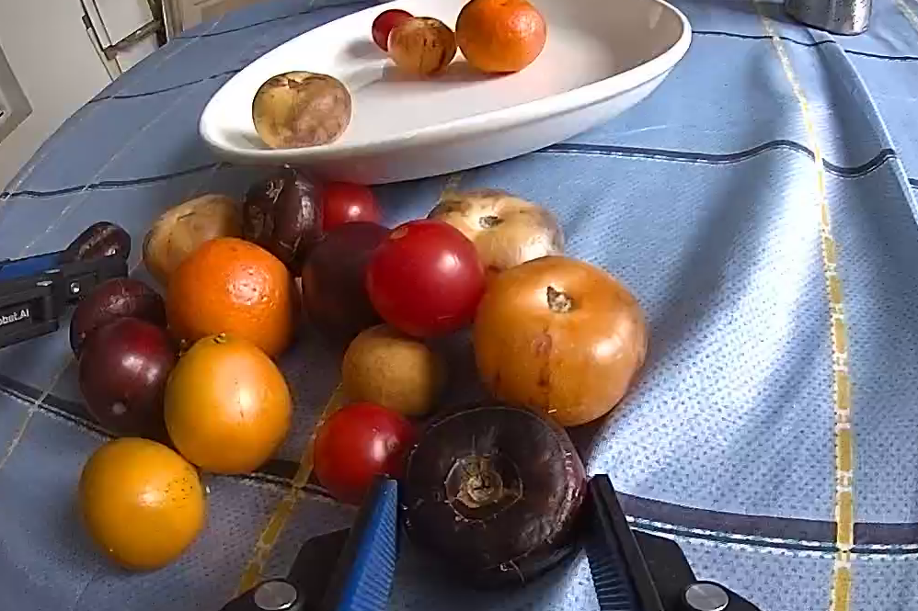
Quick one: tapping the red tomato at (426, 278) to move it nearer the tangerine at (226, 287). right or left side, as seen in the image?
Right

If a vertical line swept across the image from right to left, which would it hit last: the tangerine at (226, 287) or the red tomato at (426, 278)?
The tangerine

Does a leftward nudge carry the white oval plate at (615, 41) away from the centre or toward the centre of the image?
Toward the centre

